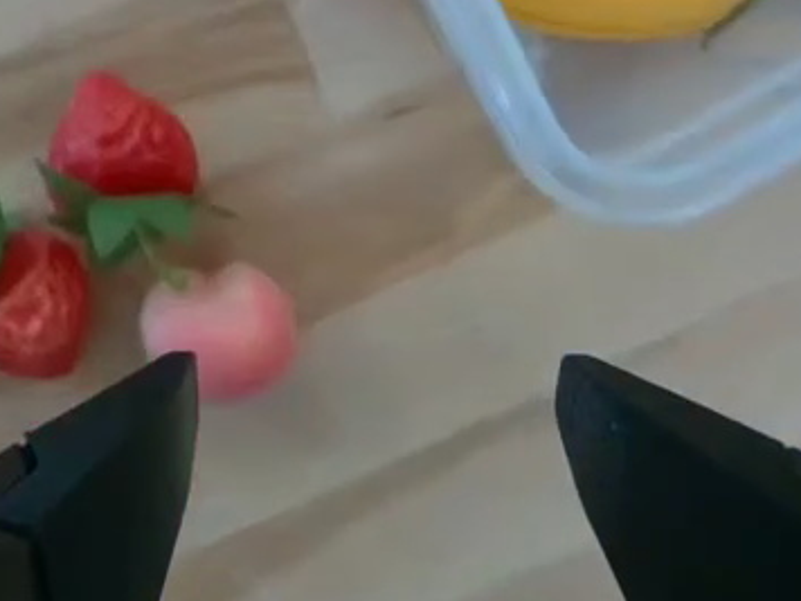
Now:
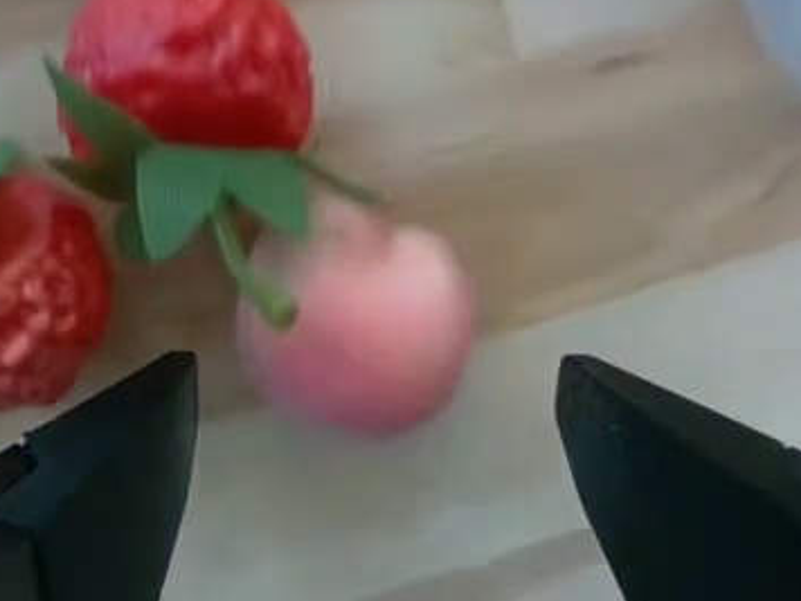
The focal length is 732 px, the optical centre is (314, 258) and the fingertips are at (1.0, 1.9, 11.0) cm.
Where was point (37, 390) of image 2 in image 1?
[49, 353]
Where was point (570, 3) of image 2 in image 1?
[362, 81]
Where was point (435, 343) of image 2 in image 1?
[263, 329]
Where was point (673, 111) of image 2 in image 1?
[441, 140]
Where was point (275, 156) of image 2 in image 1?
[170, 196]
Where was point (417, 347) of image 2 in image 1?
[253, 332]
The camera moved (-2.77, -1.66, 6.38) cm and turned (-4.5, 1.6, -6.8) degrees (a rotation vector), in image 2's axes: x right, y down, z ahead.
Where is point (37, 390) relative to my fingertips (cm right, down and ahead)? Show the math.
Match in image 1: (49, 353)
Lens distortion: small
Corrected for the turn = (49, 353) rotated by (4.5, -1.6, 6.8) degrees = (21, 263)
Shift in y = 263 - 390 = -127 px
Pixels from centre = 263 - 258 = 5 px
Depth = (focal length * move down - pixels from centre * move ahead) / shift = (732 * (-1.66) - 5 * 6.38) / (-127) = (-1215.12 - 31.9) / (-127) = -1247.02 / (-127) = 9.8 cm
Right of the camera = (x - centre x) * depth / focal length = (37 - 314) * 9.8 / 732 = -3.7 cm
Down from the camera = (y - centre y) * depth / focal length = (390 - 258) * 9.8 / 732 = 1.8 cm
From the fingertips = (right, down, depth) - fingertips = (-3.7, 1.8, 9.8) - (1.0, 1.9, 11.0) = (-4.7, -0.1, -1.2) cm
Is that point where the fingertips would close? maybe
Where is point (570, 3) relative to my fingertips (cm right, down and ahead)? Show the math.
Match in image 1: (362, 81)
Lens distortion: small
Corrected for the turn = (362, 81) rotated by (4.5, -1.6, 6.8) degrees = (367, 25)
Shift in x = 367 - 570 = -203 px
Pixels from centre = 367 - 314 = 53 px
Depth = (focal length * move right - pixels from centre * move ahead) / shift = (732 * (-2.77) - 53 * 6.38) / (-203) = (-2027.64 - 338.14) / (-203) = -2365.78 / (-203) = 11.7 cm
Right of the camera = (x - centre x) * depth / focal length = (570 - 314) * 11.7 / 732 = 4.1 cm
Down from the camera = (y - centre y) * depth / focal length = (3 - 258) * 11.7 / 732 = -4.1 cm
From the fingertips = (right, down, depth) - fingertips = (4.1, -4.1, 11.7) - (1.0, 1.9, 11.0) = (3.1, -6.0, 0.7) cm
Is that point where the fingertips would close? no
